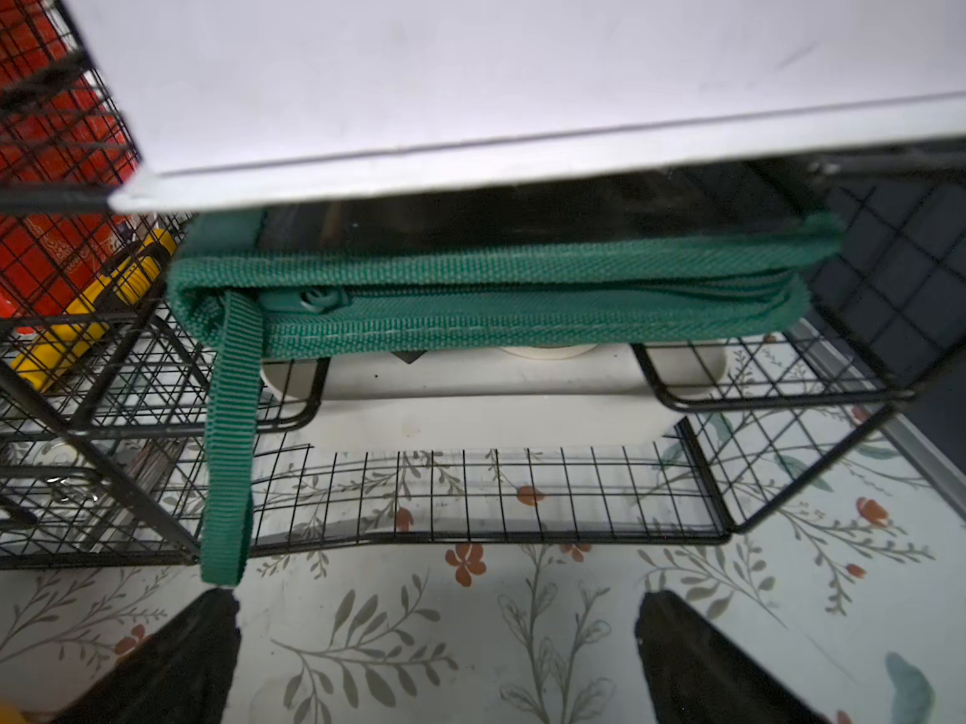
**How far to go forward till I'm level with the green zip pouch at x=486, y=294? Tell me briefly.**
Around 0.053 meters to go.

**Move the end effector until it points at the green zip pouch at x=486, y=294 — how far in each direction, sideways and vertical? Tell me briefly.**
Just 0.011 meters to the right and 0.052 meters up.

